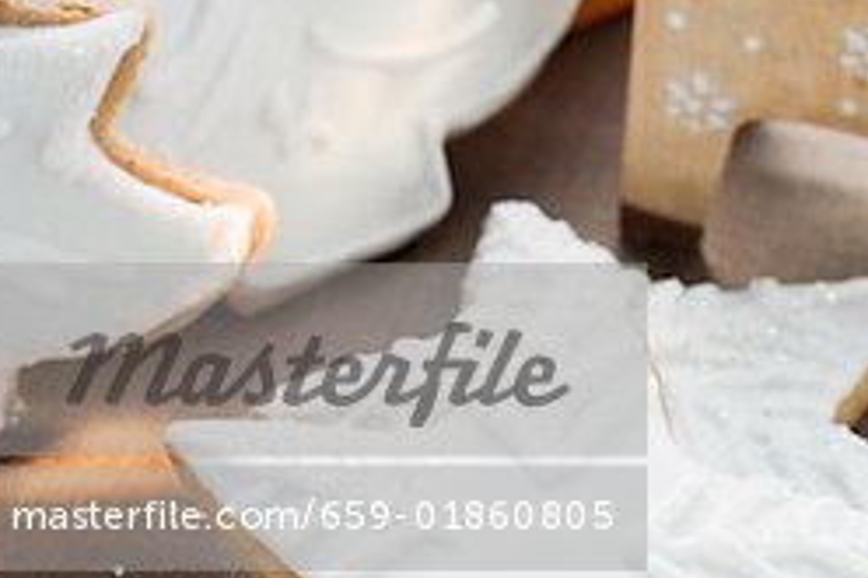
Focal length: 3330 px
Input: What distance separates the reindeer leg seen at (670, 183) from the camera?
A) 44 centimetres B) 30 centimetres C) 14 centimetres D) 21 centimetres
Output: A
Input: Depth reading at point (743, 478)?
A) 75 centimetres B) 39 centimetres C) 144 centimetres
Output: B
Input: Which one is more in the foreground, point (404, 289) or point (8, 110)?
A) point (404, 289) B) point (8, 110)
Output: B
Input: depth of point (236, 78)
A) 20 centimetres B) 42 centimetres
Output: B
